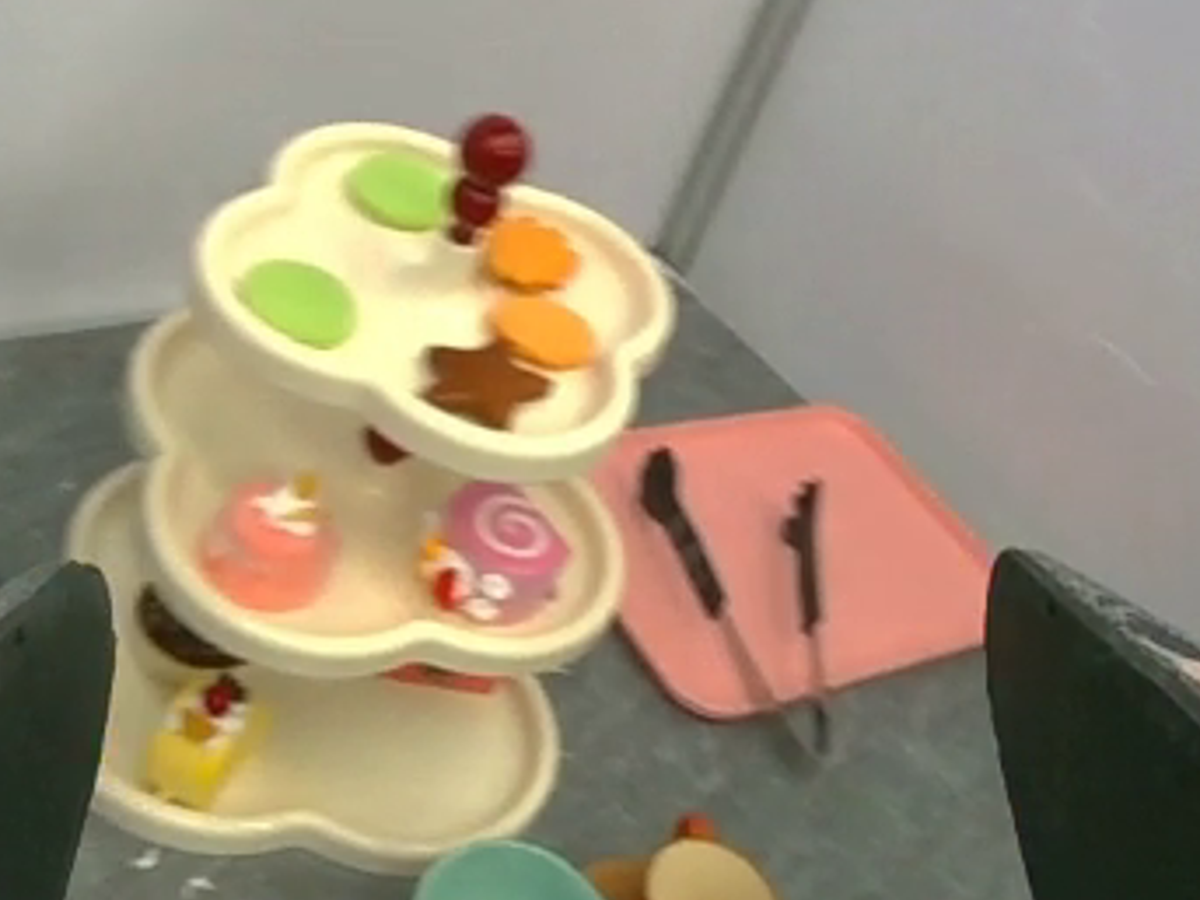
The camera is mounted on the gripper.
For someone standing behind the camera and looking the same way, is the stand seen at (348,541) to their left or right?
=> Left.
When adding a border on one side to centre the stand seen at (348,541), which side gets the border, right or left?
=> Left.
